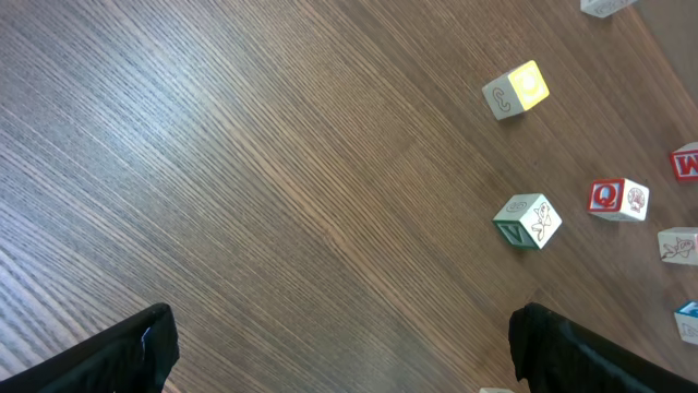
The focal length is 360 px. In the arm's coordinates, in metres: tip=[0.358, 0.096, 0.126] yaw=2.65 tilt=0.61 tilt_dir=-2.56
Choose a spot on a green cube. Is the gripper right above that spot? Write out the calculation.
Green cube: pixel (527, 222)
Where the gripper would land: (278, 264)
Offset right in the picture ~ 0.174 m
Offset up in the picture ~ 0.029 m
Picture right, in the arm's axes = (cos(yaw), sin(yaw)) = (cos(2.65), sin(2.65)) = (-0.882, 0.472)
Picture up, in the arm's axes = (-sin(yaw), cos(yaw)) = (-0.472, -0.882)
Move = offset right * picture right + offset up * picture up = 0.174 * (-0.882, 0.472) + 0.029 * (-0.472, -0.882) = (-0.167, 0.057) m
Target = tip + move = (0.358, 0.096) + (-0.167, 0.057) = (0.191, 0.153) m
Length of the move = sqrt((-0.167)**2 + 0.057**2) = 0.176 m
Lined up (within 0.02 m)? 0.176 >= 0.02, so no
